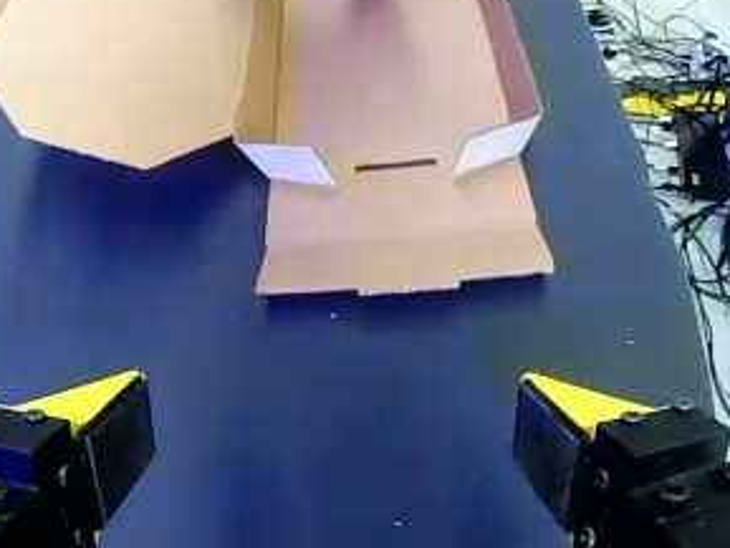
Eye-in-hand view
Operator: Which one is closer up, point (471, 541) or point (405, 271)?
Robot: Point (471, 541).
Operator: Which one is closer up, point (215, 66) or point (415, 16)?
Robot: Point (215, 66).
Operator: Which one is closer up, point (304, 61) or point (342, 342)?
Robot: Point (342, 342).
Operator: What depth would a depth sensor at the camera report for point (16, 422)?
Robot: The camera is 7 centimeters from point (16, 422).
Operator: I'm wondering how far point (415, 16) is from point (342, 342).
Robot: Roughly 21 centimeters in a straight line.
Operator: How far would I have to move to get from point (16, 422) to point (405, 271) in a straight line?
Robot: About 20 centimeters, straight-line.
